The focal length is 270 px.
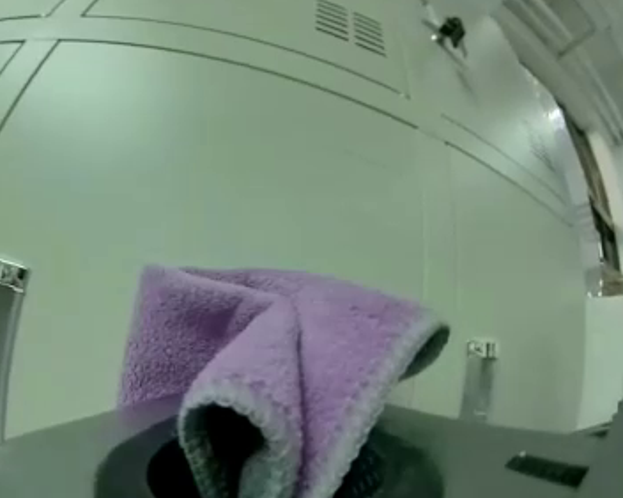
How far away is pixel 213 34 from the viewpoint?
143 millimetres

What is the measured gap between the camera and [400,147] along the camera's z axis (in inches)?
7.01

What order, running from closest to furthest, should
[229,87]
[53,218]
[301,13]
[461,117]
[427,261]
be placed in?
1. [53,218]
2. [229,87]
3. [427,261]
4. [301,13]
5. [461,117]

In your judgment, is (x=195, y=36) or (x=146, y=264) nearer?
(x=146, y=264)

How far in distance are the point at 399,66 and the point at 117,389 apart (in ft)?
0.971

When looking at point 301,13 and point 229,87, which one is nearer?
point 229,87

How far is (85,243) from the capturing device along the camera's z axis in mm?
90

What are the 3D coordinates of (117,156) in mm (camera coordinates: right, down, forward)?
(-91, -46, 103)

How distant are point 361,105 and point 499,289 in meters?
0.168

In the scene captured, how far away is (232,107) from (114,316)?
12.4cm

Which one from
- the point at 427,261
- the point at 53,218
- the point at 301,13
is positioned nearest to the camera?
the point at 53,218

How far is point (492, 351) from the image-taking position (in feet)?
0.572

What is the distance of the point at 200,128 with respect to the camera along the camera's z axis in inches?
4.88

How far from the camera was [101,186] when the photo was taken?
0.320 ft

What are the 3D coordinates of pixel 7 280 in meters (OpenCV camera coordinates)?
(-0.131, 0.014, 0.070)

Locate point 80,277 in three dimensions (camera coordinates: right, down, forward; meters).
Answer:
(-0.097, 0.012, 0.086)

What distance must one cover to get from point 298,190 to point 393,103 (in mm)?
117

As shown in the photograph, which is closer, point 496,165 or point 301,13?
point 301,13

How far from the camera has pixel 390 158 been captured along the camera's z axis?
171 mm

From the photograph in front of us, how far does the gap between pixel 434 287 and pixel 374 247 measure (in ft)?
0.161

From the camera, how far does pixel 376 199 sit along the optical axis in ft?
0.515

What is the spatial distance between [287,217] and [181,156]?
0.200ft

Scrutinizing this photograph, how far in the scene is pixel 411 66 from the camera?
0.715 ft
